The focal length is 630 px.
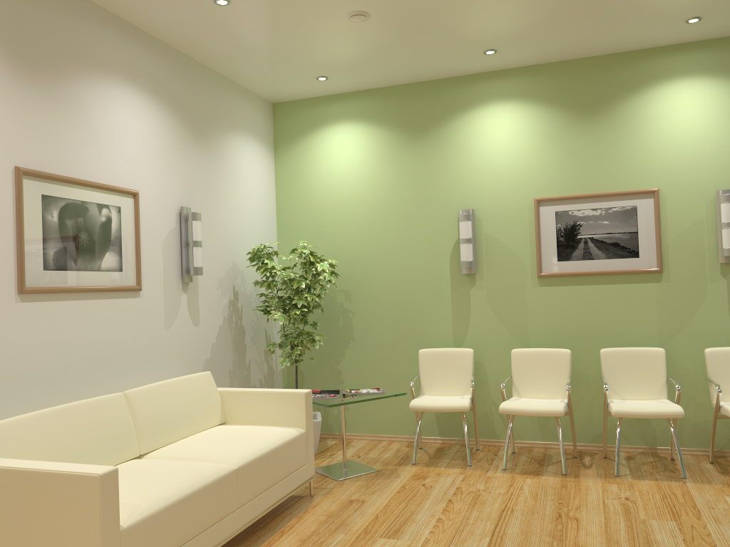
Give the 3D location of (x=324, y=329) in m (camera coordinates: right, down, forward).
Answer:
(-0.39, 0.55, 6.18)

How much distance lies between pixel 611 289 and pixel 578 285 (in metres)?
0.26

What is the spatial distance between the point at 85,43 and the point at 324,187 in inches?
105

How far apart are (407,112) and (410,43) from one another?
1023 millimetres

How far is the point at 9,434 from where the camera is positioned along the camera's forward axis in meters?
2.96

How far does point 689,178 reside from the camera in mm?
5138

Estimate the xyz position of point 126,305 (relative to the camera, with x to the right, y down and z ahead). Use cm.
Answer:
(-160, 22, 424)

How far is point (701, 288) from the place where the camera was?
16.7 feet

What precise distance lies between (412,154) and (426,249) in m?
0.91

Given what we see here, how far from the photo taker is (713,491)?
166 inches

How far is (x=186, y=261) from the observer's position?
484 cm

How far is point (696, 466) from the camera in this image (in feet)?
15.7

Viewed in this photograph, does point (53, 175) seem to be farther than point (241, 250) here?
No

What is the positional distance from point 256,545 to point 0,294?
1963 millimetres

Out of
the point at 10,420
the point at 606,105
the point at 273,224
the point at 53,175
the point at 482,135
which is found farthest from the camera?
the point at 273,224

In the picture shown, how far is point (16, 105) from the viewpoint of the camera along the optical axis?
348 centimetres

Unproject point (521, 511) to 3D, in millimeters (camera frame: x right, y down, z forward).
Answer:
(987, 1500, 3989)

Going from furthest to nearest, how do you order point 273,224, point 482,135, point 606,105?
point 273,224 → point 482,135 → point 606,105

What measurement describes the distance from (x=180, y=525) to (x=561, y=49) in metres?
4.52

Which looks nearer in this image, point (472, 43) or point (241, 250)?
point (472, 43)

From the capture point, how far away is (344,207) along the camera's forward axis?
613cm

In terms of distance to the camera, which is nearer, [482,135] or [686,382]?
[686,382]

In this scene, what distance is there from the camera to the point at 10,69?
3.45m
